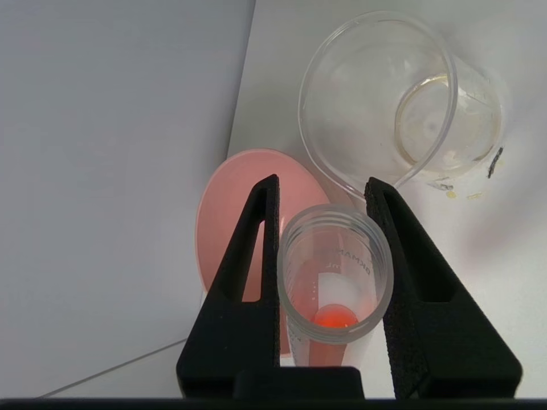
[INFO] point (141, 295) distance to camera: 14.8 in
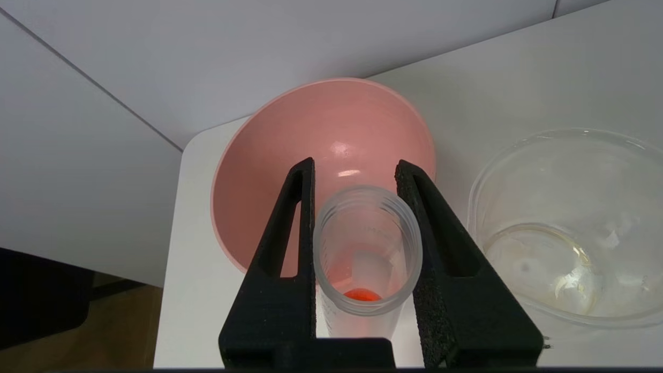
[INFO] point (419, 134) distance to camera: 8.3 in
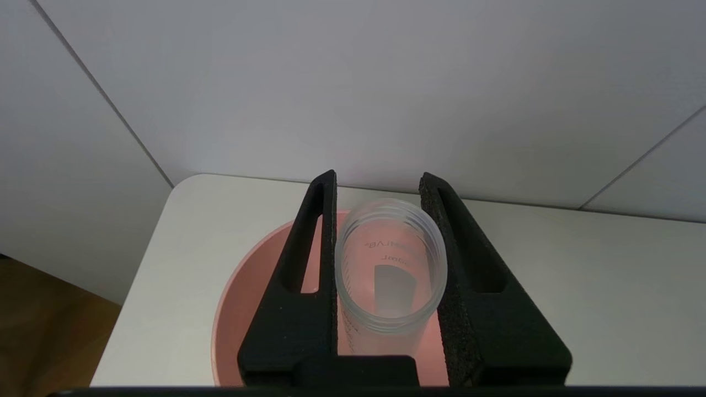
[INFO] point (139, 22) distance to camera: 7.8 in
